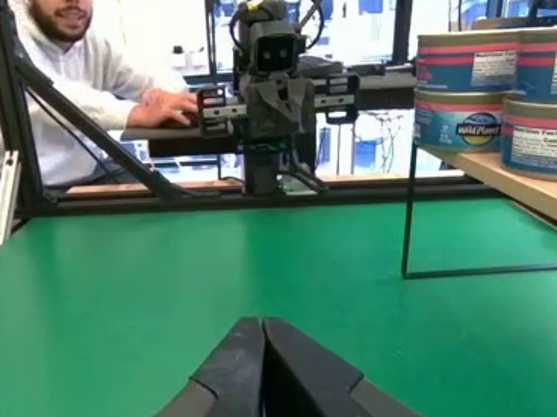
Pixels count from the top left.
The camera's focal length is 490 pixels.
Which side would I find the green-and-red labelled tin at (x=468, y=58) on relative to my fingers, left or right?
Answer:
Right.
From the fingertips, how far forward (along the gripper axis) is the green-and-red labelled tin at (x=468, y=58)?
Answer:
29.1 cm.
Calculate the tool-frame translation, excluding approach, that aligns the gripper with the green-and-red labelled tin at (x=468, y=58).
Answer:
Right: 17.3 cm, up: 6.5 cm.
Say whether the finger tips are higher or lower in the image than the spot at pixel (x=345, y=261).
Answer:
Lower.
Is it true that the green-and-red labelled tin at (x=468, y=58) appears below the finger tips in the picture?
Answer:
No.
